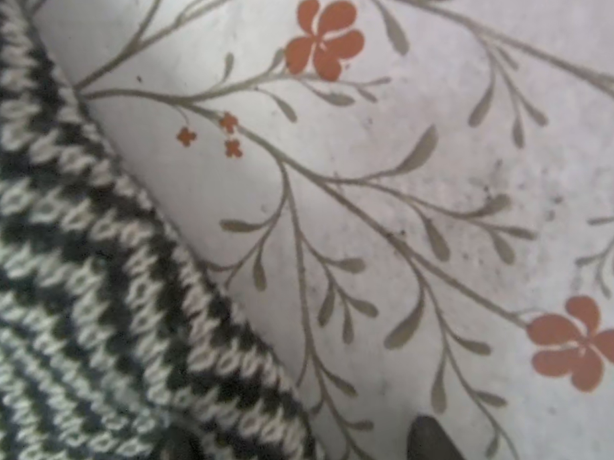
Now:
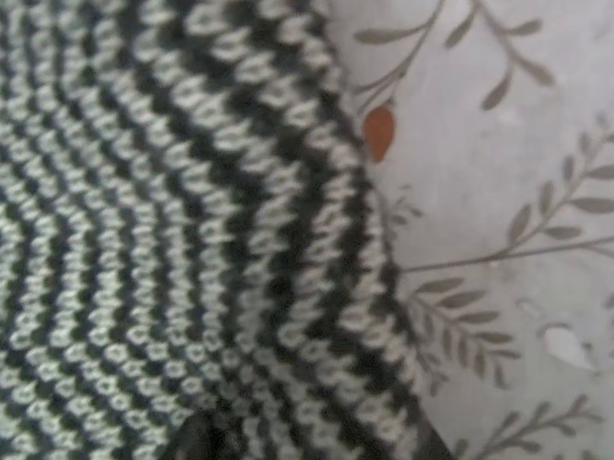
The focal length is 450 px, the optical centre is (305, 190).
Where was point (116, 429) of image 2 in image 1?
out of view
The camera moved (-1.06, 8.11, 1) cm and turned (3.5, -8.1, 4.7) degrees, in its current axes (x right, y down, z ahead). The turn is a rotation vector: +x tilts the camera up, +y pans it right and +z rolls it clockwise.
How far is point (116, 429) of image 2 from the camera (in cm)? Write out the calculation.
Match in image 1: out of view, so can't triangulate
Estimated depth ~ 10.1 cm
